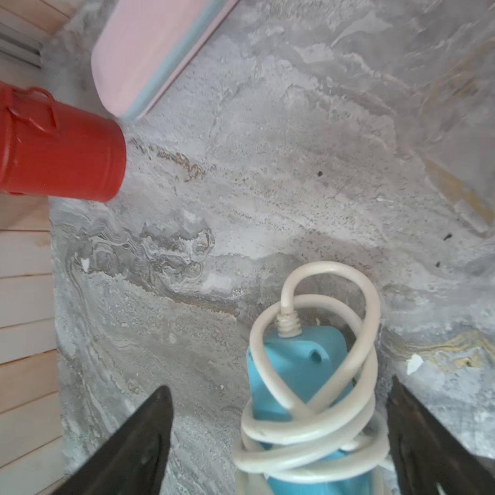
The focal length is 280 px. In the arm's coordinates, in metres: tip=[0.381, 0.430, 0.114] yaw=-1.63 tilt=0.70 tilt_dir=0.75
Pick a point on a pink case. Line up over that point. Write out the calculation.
Pink case: pixel (154, 35)
Where the gripper would land: (362, 328)
Gap right in the image ≈ -0.159 m
Gap up in the image ≈ 0.207 m
Image right, in the arm's axes = (cos(yaw), sin(yaw)) = (cos(-1.63), sin(-1.63)) = (-0.059, -0.998)
Image up, in the arm's axes = (-sin(yaw), cos(yaw)) = (0.998, -0.059)
Move = gap right × image right + gap up × image up = -0.159 × (-0.059, -0.998) + 0.207 × (0.998, -0.059) = (0.216, 0.146) m
New position = tip + move = (0.381, 0.430) + (0.216, 0.146) = (0.597, 0.576) m
Distance to move = √(0.216² + 0.146²) = 0.261 m
Lined up before the move (within 0.02 m)? 0.261 ≥ 0.02, so no
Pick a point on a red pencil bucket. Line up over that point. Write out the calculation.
Red pencil bucket: pixel (49, 150)
Where the gripper would land: (362, 328)
Gap right in the image ≈ -0.261 m
Gap up in the image ≈ 0.127 m
Image right, in the arm's axes = (cos(yaw), sin(yaw)) = (cos(-1.63), sin(-1.63)) = (-0.059, -0.998)
Image up, in the arm's axes = (-sin(yaw), cos(yaw)) = (0.998, -0.059)
Move = gap right × image right + gap up × image up = -0.261 × (-0.059, -0.998) + 0.127 × (0.998, -0.059) = (0.142, 0.253) m
New position = tip + move = (0.381, 0.430) + (0.142, 0.253) = (0.523, 0.683) m
Distance to move = √(0.142² + 0.253²) = 0.290 m
Lined up before the move (within 0.02 m)? 0.290 ≥ 0.02, so no
